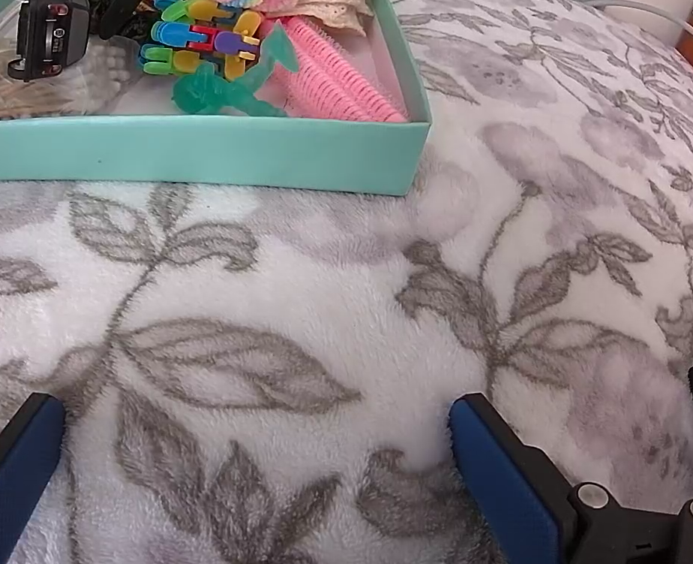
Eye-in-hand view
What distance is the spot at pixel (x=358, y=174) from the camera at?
14.8 centimetres, roughly.
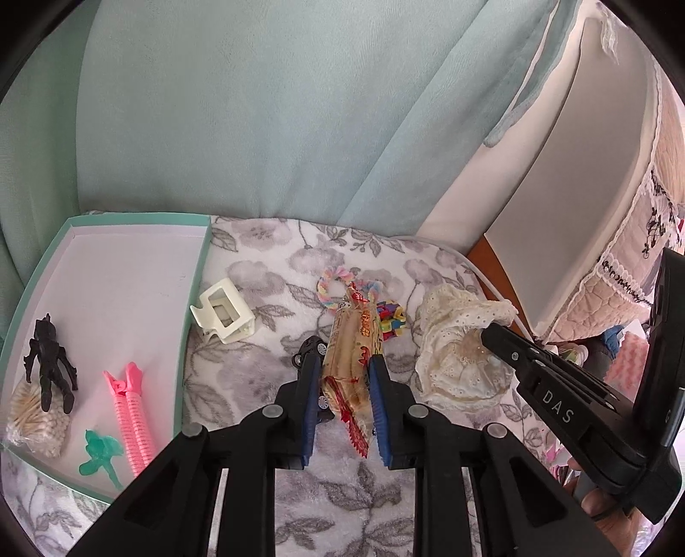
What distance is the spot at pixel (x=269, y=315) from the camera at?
25.6 centimetres, roughly.
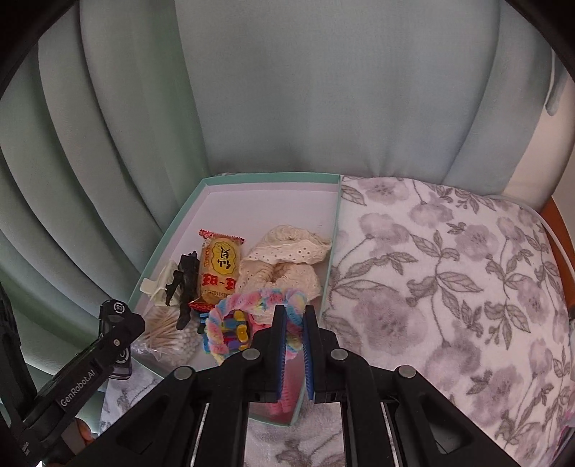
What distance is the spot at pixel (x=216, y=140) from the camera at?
30.6 centimetres, roughly.
